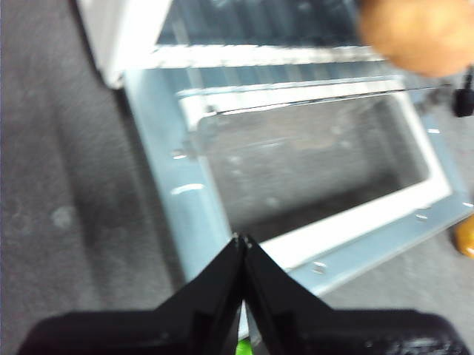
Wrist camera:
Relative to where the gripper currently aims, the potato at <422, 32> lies 118 millimeters right and 83 millimeters up.
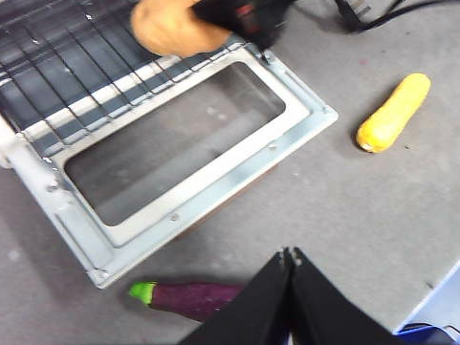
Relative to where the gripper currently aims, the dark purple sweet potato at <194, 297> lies 84 millimeters left and 165 millimeters down.
